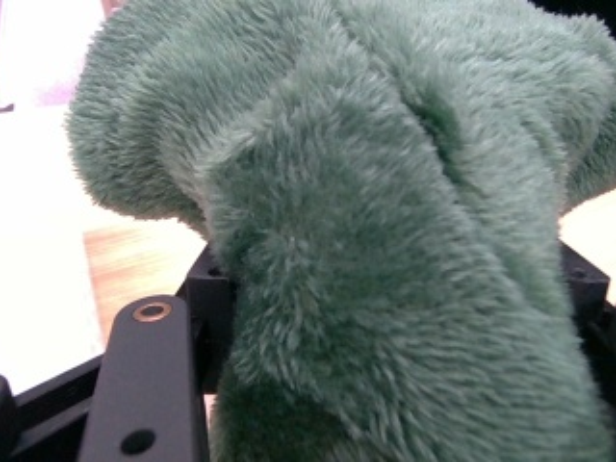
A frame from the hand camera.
(1) Can you tell how far the surface at (x=501, y=216) is from the camera?
A. 0.128 meters B. 0.554 meters C. 0.267 meters D. 0.062 meters
Solution: D.
(2) Say which is nearer to the lens: the surface at (x=220, y=353) or the green plush @ (x=387, y=231).
A. the green plush @ (x=387, y=231) B. the surface at (x=220, y=353)
Solution: A.
(3) The surface at (x=231, y=35) — depth?
A. 0.037 meters B. 0.018 meters C. 0.077 meters D. 0.009 meters
Solution: C.
(4) Along the viewing direction, how far away is the surface at (x=391, y=81)?
A. 0.067 meters B. 0.320 meters C. 0.147 meters D. 0.031 meters
Solution: A.
(5) From where this photo was taken, how far away is the surface at (x=493, y=243)?
A. 0.061 meters B. 0.133 meters
Solution: A.
(6) How far is the surface at (x=297, y=52) from where the picture was taken?
A. 0.045 meters B. 0.073 meters
Solution: B.
(7) From this vantage point, how far off is the surface at (x=536, y=372)?
A. 0.208 meters B. 0.028 meters C. 0.107 meters D. 0.055 meters
Solution: D.
